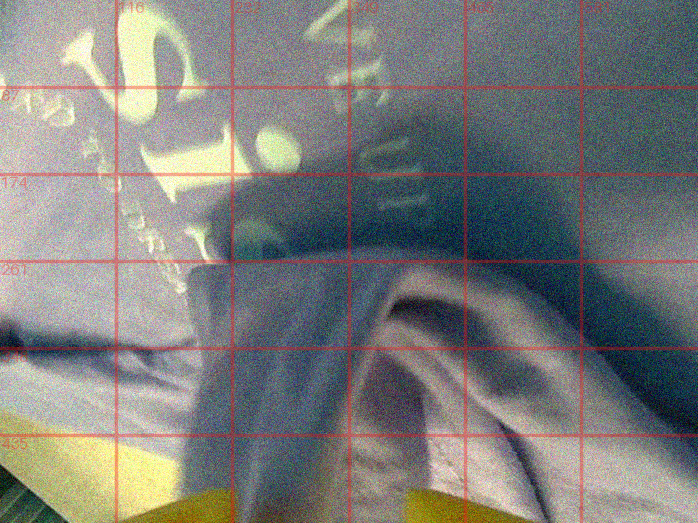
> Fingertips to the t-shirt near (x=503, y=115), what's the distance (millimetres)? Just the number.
69
